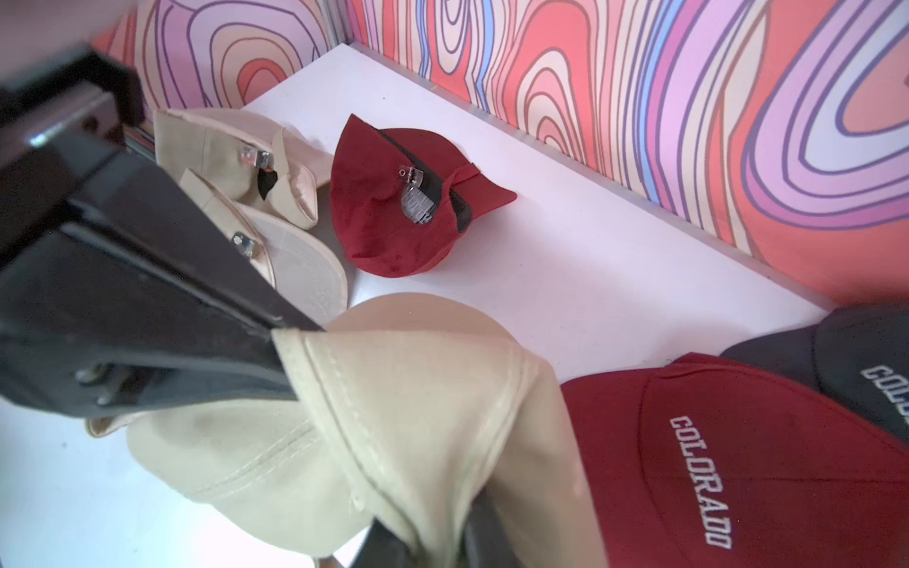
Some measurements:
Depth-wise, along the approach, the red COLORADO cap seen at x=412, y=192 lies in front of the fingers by 357 millimetres.
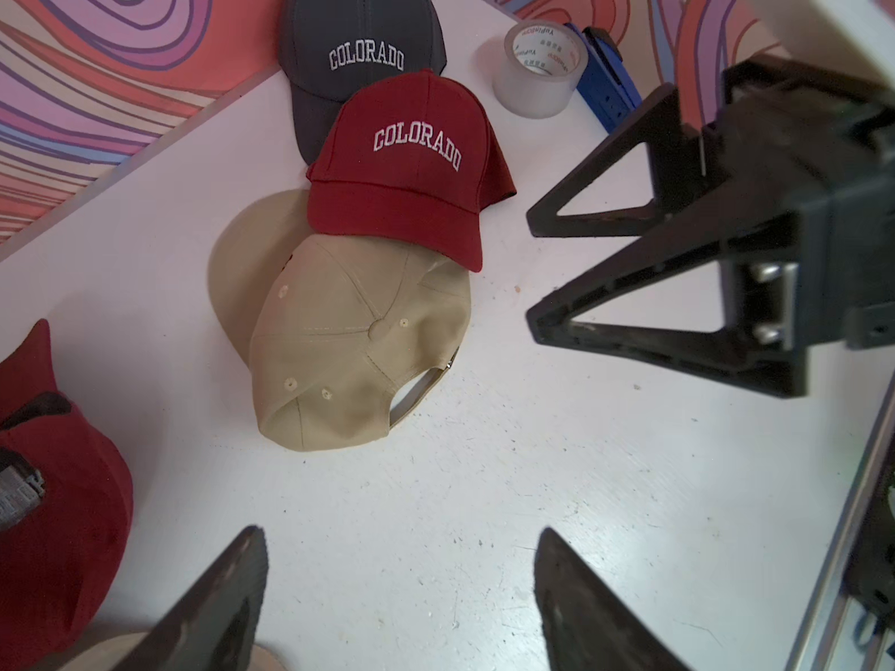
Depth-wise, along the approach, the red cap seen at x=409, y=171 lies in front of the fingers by 284 millimetres.
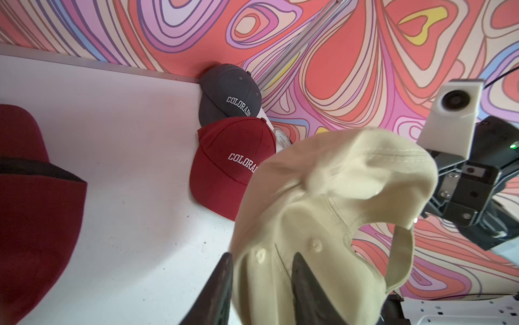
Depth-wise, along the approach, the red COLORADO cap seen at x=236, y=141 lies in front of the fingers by 296 millimetres.
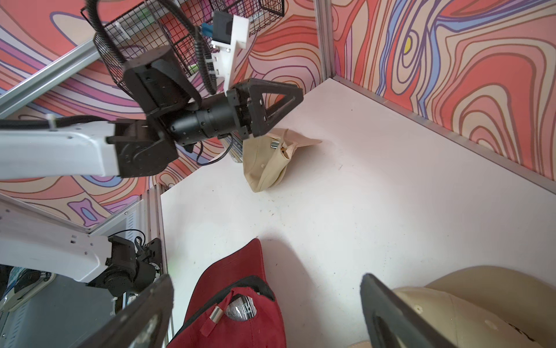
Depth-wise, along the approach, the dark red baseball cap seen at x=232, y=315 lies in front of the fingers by 149 millimetres.
